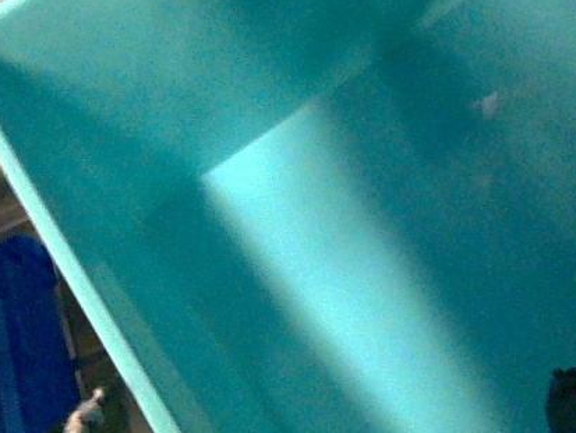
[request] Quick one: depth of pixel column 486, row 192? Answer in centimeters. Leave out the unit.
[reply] 22.9
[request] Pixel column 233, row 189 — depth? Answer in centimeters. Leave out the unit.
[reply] 22.5
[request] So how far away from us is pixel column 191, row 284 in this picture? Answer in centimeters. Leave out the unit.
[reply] 22.0
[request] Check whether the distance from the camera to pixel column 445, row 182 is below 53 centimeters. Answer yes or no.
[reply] yes
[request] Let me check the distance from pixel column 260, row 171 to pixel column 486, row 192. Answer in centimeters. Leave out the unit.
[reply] 9.1
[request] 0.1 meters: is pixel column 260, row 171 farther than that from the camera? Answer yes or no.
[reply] yes
